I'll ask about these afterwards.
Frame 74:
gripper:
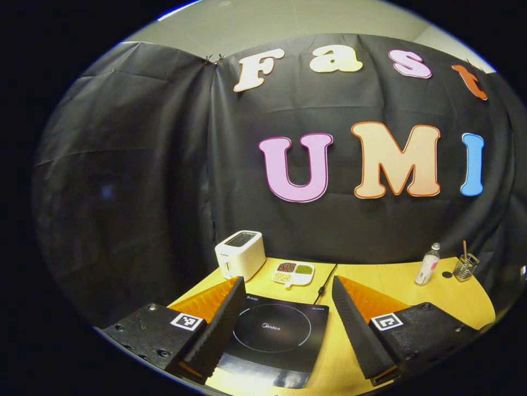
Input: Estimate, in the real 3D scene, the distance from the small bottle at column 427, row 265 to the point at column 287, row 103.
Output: 886 millimetres.
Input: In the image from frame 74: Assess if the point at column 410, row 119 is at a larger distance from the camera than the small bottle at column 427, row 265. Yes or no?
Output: Yes.
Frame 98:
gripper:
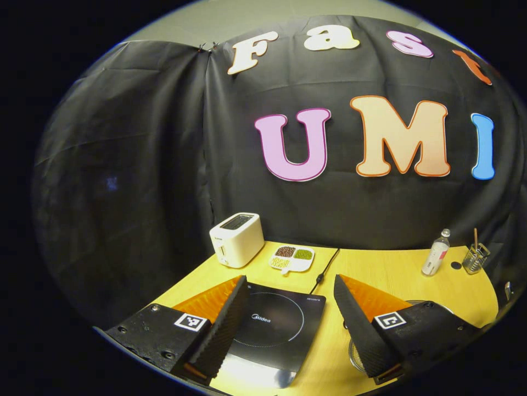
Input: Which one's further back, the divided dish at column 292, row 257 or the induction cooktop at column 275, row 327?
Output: The divided dish.
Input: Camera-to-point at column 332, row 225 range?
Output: 638 millimetres.
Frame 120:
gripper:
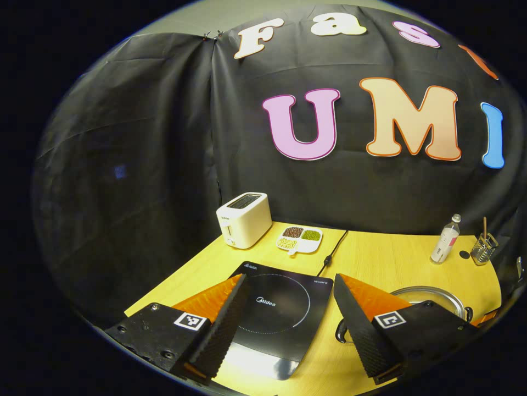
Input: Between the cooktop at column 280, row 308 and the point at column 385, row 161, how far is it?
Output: 568 millimetres.
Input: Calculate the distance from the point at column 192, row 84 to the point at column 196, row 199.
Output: 639 millimetres.
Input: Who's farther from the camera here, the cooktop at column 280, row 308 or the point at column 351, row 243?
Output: The point at column 351, row 243.
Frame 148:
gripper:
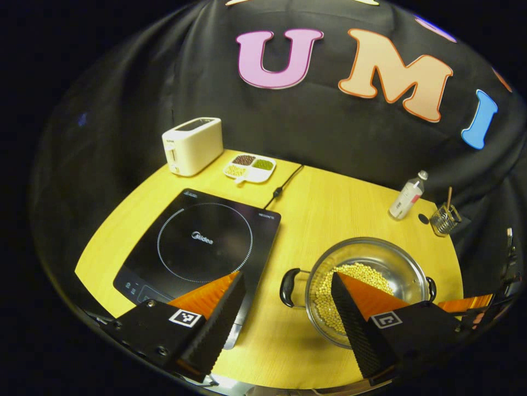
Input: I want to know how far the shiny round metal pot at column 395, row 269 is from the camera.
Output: 274 millimetres.
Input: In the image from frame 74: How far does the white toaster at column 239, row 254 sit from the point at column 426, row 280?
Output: 690 millimetres.
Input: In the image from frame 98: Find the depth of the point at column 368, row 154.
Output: 473 millimetres.
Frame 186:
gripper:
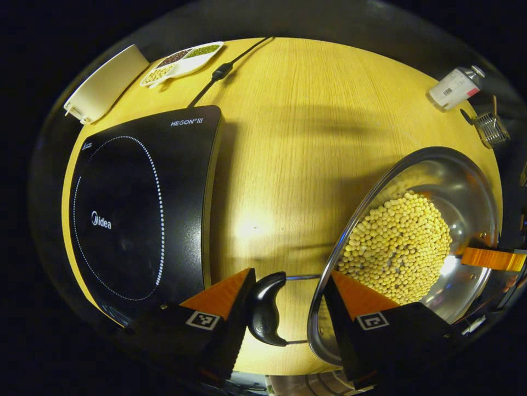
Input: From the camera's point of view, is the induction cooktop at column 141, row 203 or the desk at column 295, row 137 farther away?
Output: The desk.
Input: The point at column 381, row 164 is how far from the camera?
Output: 162 millimetres.
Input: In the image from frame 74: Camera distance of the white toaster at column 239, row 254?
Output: 570 millimetres.
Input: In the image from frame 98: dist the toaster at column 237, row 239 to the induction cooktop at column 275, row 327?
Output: 342 millimetres.
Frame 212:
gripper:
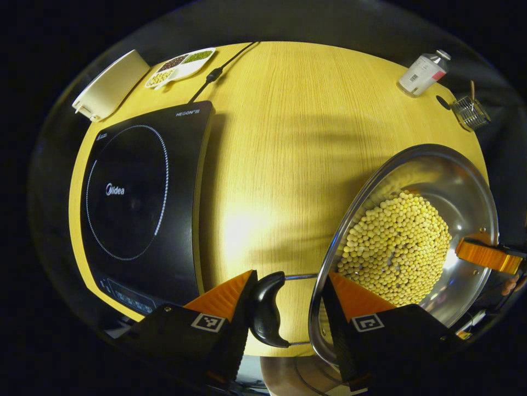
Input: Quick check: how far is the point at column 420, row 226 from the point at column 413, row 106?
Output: 287 millimetres.
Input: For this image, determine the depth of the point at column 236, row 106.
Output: 234 millimetres.
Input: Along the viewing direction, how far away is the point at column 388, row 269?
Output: 135 millimetres.
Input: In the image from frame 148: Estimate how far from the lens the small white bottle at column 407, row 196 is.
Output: 381 millimetres.
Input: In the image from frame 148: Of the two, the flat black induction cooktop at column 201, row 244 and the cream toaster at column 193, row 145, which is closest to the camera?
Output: The flat black induction cooktop.
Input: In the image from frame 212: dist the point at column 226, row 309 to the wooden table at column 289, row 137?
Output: 220 millimetres.
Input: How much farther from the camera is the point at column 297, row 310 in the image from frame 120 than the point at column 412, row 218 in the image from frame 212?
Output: 148 millimetres.
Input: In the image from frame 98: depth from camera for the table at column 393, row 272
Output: 416 millimetres.
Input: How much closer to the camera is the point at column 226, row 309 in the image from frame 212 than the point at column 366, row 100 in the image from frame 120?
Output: 329 millimetres.
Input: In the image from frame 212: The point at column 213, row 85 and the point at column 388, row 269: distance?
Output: 403 millimetres.
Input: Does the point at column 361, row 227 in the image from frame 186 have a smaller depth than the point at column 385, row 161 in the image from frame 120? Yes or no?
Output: Yes.
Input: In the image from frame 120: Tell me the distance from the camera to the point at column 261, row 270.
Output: 432 millimetres.
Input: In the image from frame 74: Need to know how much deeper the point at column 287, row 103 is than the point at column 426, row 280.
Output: 297 millimetres.
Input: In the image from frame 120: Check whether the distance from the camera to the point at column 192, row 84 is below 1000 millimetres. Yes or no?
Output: Yes.
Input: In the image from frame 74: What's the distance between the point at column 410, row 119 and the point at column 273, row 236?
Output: 817 millimetres.
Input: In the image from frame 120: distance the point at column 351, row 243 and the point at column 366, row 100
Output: 565 millimetres.
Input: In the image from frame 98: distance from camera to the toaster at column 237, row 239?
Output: 566 millimetres.
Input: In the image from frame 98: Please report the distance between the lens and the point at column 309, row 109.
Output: 536 millimetres.
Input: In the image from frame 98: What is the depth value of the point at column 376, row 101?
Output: 392 millimetres.
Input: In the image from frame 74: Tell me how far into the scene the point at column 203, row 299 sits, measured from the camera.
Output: 102 millimetres.
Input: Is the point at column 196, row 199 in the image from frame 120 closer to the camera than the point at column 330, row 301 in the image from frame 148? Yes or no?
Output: No.
